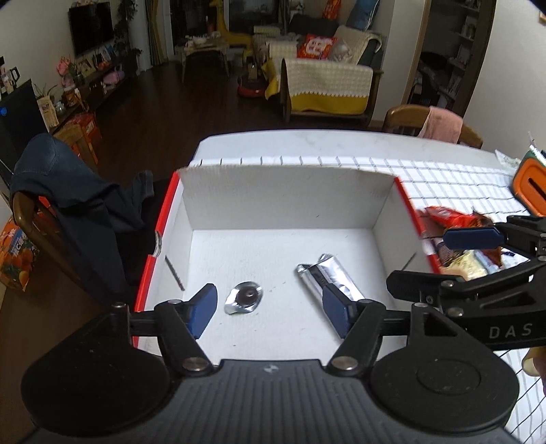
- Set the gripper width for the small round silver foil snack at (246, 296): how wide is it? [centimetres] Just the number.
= 3.7
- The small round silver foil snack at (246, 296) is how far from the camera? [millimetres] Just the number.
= 293
